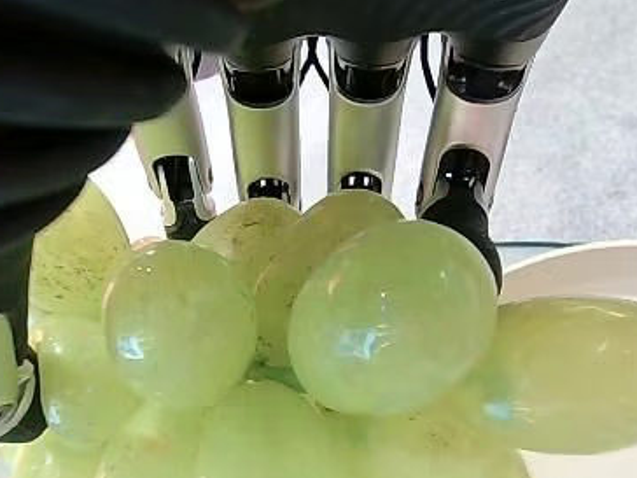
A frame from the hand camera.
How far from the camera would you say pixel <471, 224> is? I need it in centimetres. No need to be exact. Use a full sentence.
The z-distance from the camera to pixel <471, 224> is 13 centimetres.

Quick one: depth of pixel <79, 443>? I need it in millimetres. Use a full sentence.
Pixel <79, 443> sits 89 millimetres from the camera.

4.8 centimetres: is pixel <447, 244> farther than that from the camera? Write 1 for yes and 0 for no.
1

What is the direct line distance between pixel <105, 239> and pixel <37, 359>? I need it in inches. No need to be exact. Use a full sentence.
As the crow flies, pixel <105, 239> to pixel <37, 359> is 1 inch.

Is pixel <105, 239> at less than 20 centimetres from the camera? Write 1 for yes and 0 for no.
1

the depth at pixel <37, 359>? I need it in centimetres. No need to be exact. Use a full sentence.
From the lens, pixel <37, 359> is about 9 centimetres away.

